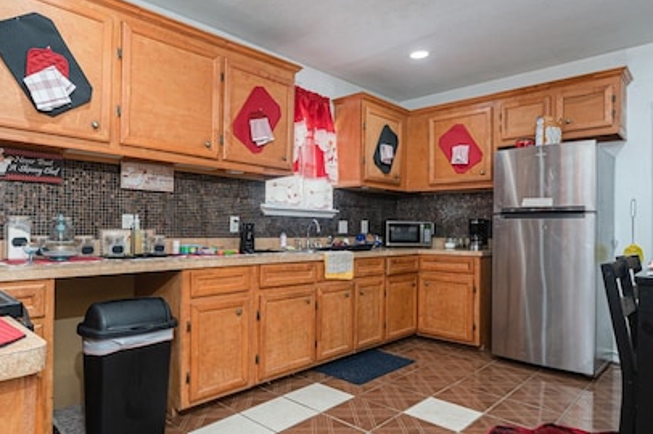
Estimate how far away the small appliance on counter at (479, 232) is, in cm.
419.5
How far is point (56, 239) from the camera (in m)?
2.473
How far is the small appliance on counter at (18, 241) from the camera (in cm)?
228.7
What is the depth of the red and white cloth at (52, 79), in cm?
217.2
